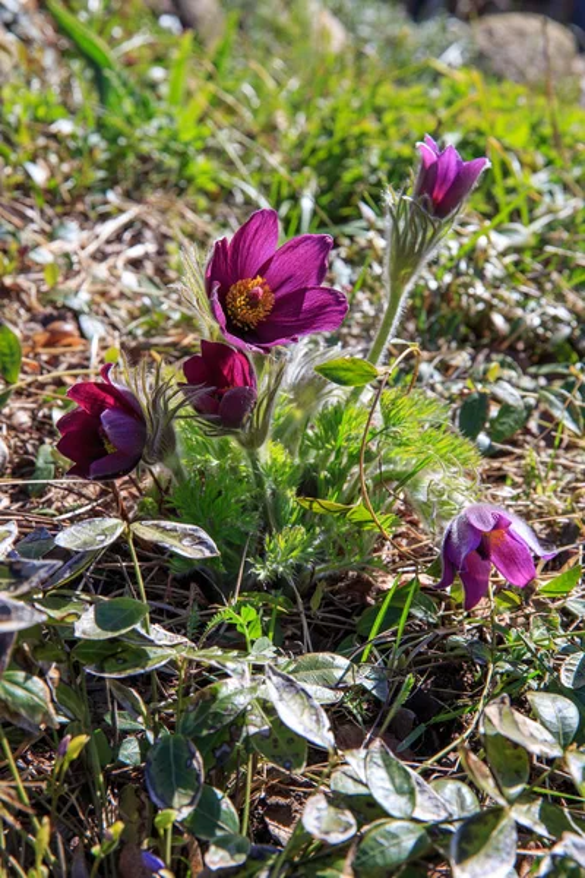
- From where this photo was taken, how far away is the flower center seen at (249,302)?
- 21.1 inches
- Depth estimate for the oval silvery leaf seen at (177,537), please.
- 20.5 inches
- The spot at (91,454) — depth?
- 21.2 inches
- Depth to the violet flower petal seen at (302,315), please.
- 21.5 inches
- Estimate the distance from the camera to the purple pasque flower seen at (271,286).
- 21.9 inches
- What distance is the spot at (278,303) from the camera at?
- 21.7 inches
